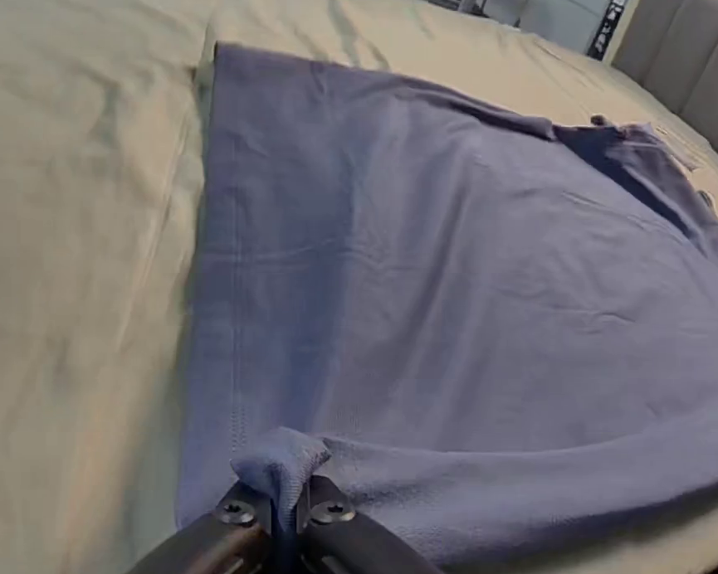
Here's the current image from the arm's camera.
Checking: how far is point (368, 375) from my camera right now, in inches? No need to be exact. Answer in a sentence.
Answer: I'd estimate 8 inches.
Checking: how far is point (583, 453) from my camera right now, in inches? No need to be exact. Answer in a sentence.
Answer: I'd estimate 8 inches.
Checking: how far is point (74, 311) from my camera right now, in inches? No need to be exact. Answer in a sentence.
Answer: I'd estimate 7 inches.
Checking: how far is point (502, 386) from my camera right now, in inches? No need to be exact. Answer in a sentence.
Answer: I'd estimate 9 inches.
